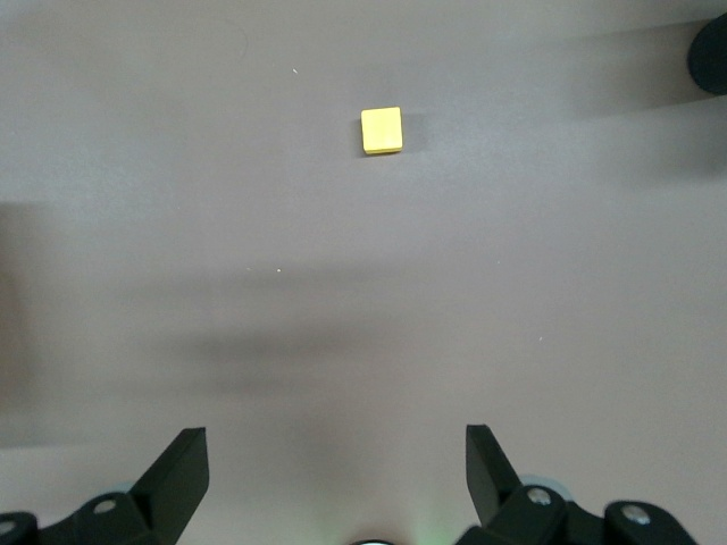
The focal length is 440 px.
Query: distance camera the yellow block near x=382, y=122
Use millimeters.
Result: 554 mm
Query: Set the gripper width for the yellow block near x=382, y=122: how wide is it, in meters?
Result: 0.049 m
